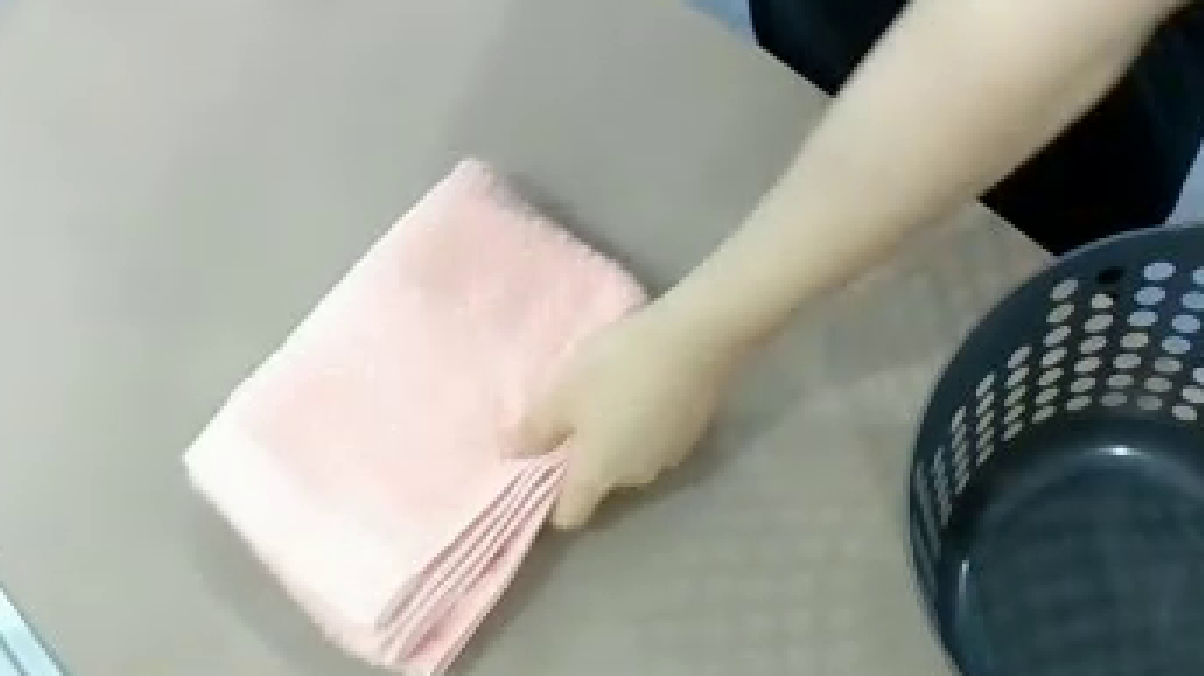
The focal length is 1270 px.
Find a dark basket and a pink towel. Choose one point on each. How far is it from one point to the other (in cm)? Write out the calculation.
Dark basket: pixel (1188, 474), depth ~ 67.2 cm
Pink towel: pixel (365, 471), depth ~ 68.8 cm
Offset across the image ~ 45.8 cm
Depth offset = 68.8 - 67.2 = 1.6 cm
Total distance = sqrt(offset across the image**2 + depth offset**2) = sqrt(45.8**2 + 1.6**2) = 45.8 cm
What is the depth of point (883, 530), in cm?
70.3
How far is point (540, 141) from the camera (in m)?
0.80
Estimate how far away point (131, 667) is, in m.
0.74
